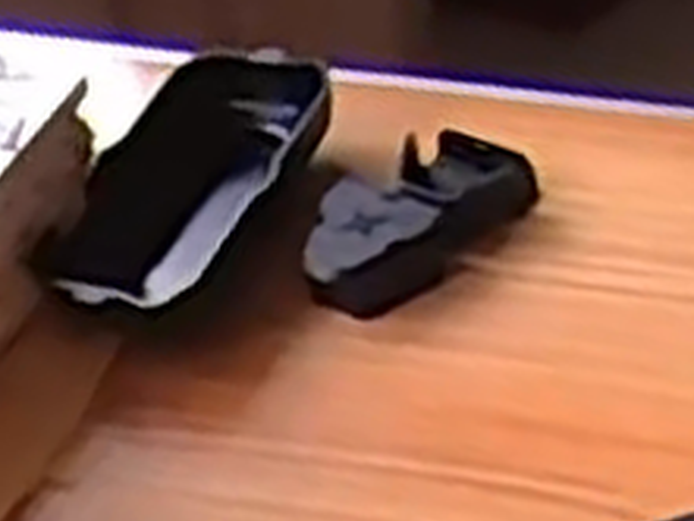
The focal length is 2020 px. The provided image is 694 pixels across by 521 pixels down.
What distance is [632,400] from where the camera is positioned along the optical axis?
0.528 m

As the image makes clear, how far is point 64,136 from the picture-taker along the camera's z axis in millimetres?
596

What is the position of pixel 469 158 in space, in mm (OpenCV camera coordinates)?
(36, -30, 595)

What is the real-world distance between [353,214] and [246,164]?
0.071 meters

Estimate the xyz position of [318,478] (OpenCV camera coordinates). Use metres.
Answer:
(-0.007, 0.056, 0.525)

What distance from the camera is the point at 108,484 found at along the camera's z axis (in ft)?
1.739

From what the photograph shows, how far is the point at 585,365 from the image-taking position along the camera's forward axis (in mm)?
538

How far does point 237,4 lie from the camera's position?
6.000 ft

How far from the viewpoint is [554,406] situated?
20.78 inches

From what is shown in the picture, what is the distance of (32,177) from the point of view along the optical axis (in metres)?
0.580

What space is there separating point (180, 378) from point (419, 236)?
0.249 feet

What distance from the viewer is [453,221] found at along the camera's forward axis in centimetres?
57.2

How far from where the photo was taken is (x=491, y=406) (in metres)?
0.530

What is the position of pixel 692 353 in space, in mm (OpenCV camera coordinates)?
(93, 25, 539)
